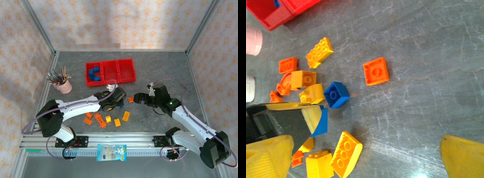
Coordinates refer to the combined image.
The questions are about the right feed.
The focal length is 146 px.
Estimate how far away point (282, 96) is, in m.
0.366
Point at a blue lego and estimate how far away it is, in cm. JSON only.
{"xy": [336, 94], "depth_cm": 22.8}
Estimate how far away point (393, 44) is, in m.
0.200
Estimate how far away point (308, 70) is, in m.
0.311
